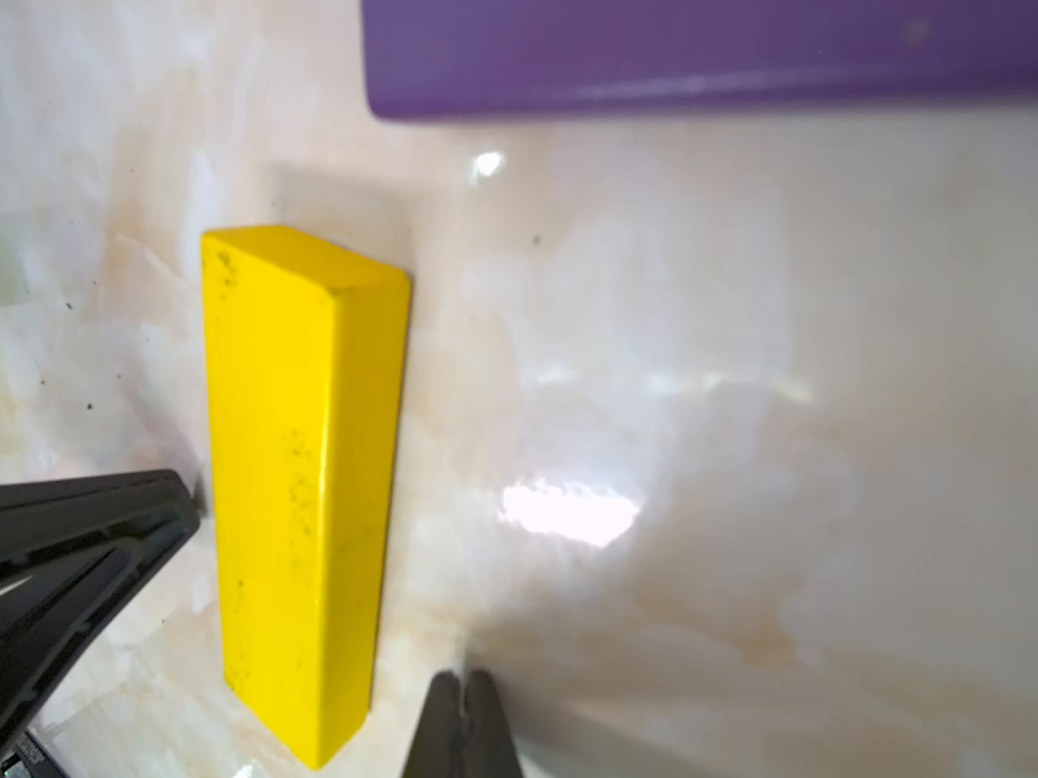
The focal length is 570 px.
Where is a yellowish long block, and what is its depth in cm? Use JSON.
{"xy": [307, 310], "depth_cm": 7.2}
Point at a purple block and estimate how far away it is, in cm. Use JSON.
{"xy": [526, 8], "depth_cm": 4.7}
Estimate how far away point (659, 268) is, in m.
0.06
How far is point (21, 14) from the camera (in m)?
0.13
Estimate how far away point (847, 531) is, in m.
0.06
